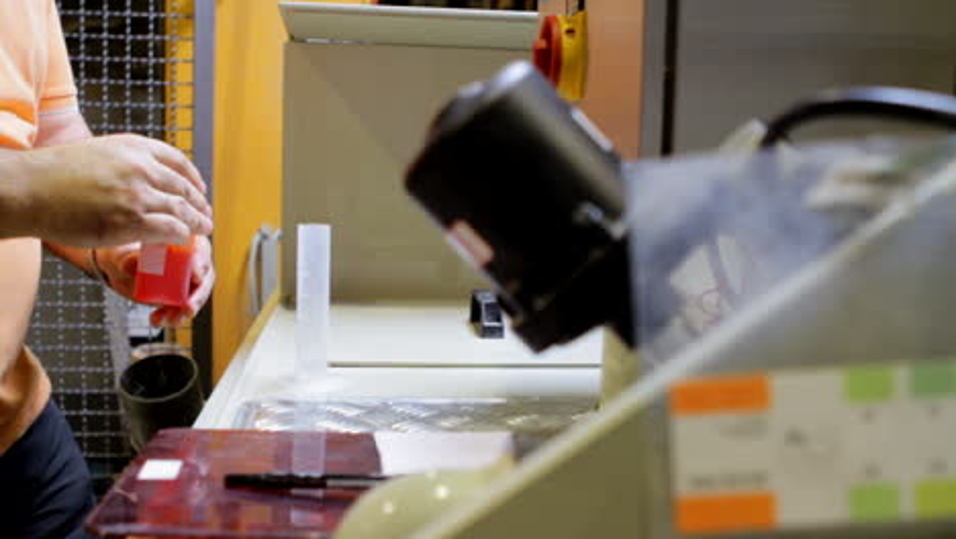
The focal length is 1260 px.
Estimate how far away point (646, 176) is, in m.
0.973
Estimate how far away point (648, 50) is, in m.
1.357
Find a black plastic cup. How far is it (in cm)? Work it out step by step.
Position in the image: (160, 395)
Edge pixels: (129, 439), (186, 356)
Size in pixels = √((186 − 129)² + (439 − 356)²) = 101 px
Physical size ≈ 15.4 cm
Distance from the camera = focal length × physical size / size in pixels = 1260 × 15.4 / 101 = 192.1 cm
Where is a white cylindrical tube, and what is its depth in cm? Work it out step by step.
Position in the image: (313, 301)
Edge pixels: (311, 376), (313, 225)
Size in pixels = √((313 − 311)² + (376 − 225)²) = 151 px
Physical size ≈ 21.3 cm
Distance from the camera = focal length × physical size / size in pixels = 1260 × 21.3 / 151 = 177.7 cm
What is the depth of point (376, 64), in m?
2.406
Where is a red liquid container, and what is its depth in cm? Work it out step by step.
Position in the image: (164, 274)
Edge pixels: (148, 303), (190, 239)
Size in pixels = √((190 − 148)² + (303 − 239)²) = 77 px
Physical size ≈ 10.5 cm
Distance from the camera = focal length × physical size / size in pixels = 1260 × 10.5 / 77 = 171.8 cm
